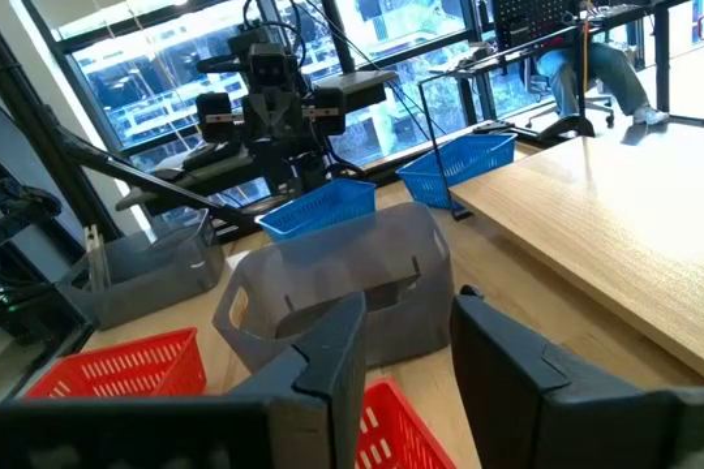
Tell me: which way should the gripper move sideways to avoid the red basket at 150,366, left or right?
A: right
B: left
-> A
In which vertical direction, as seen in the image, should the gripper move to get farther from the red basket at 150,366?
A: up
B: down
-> A
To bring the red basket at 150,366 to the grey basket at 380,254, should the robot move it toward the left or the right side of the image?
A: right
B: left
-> A
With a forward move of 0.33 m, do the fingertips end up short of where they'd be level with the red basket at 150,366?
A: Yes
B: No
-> B
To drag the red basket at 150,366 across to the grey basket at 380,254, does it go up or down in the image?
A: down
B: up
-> B
